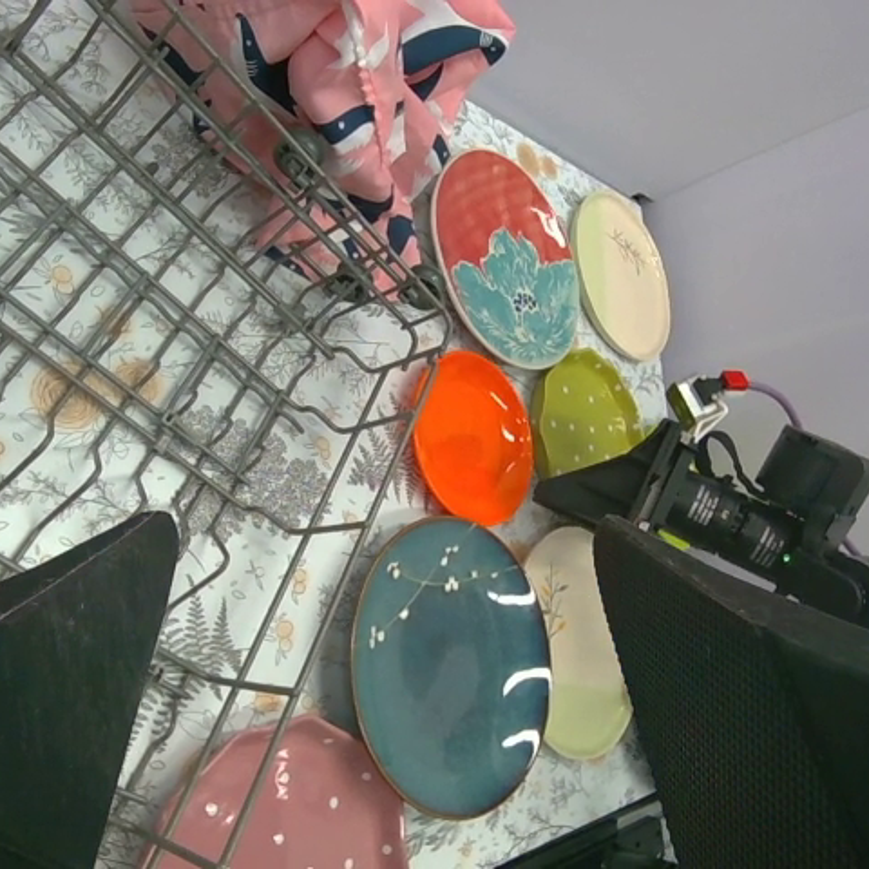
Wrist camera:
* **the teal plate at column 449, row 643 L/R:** Right
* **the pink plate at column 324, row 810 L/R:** Left
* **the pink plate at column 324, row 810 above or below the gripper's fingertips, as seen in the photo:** Below
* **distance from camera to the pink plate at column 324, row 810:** 45.1 centimetres
